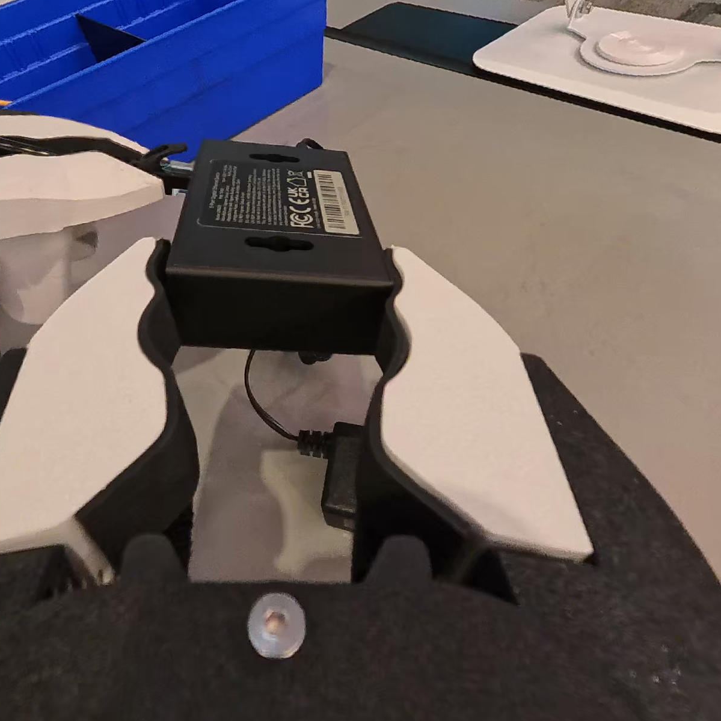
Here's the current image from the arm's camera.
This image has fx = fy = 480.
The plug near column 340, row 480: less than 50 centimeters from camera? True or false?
true
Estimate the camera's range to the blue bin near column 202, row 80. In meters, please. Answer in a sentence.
The estimated depth of the blue bin near column 202, row 80 from the camera is 0.318 meters.
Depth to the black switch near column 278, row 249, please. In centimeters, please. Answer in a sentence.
From the viewpoint of this photo, the black switch near column 278, row 249 is 11.8 centimeters away.
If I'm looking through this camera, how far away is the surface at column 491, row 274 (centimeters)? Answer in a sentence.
From the viewpoint of this photo, the surface at column 491, row 274 is 28.9 centimeters away.
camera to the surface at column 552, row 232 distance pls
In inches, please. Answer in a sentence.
In camera coordinates, the surface at column 552, row 232 has a depth of 12.1 inches.
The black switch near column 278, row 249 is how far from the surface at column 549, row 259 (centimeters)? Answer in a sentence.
The actual distance between the surface at column 549, row 259 and the black switch near column 278, row 249 is close to 22.1 centimeters.
